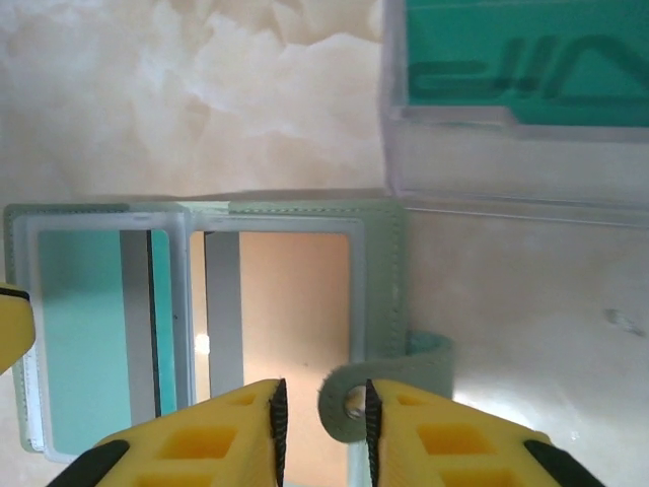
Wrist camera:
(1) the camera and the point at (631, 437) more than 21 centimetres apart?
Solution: no
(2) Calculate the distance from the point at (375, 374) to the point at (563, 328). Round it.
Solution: The distance is about 6 centimetres.
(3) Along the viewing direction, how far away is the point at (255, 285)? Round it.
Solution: About 14 centimetres.
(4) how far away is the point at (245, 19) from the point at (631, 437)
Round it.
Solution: Close to 17 centimetres.
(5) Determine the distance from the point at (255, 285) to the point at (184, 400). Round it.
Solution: 5 centimetres or so.
